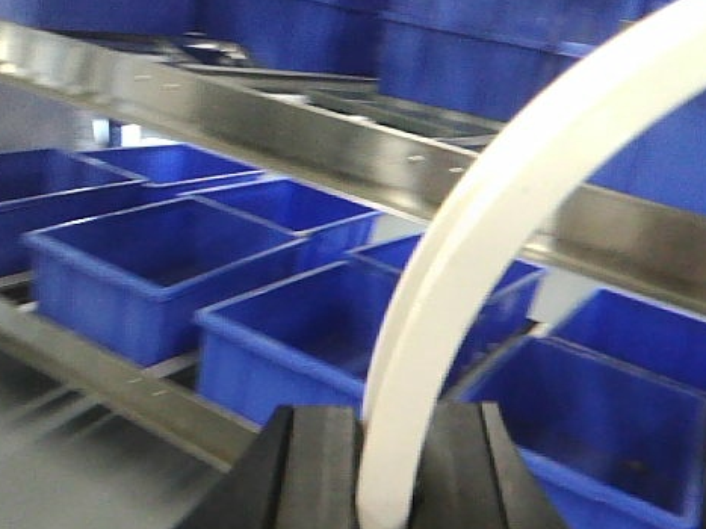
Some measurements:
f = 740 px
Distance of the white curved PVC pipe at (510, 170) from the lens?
approximately 9.3 centimetres
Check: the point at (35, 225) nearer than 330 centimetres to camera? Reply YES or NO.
YES
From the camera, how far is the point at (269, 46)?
approximately 158.9 centimetres
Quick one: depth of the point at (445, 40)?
approximately 140.7 centimetres
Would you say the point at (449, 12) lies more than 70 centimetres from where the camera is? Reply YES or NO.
YES
